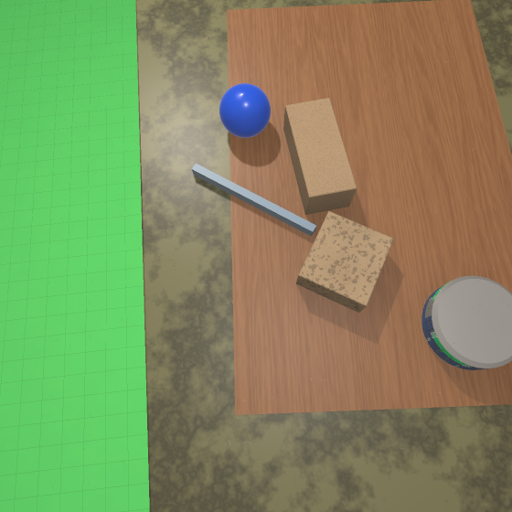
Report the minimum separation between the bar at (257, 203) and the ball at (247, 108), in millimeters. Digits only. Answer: 49
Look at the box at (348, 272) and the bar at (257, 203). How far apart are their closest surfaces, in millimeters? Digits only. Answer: 6
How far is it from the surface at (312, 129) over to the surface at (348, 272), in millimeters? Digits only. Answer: 155
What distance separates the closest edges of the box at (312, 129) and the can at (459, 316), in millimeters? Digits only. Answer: 123
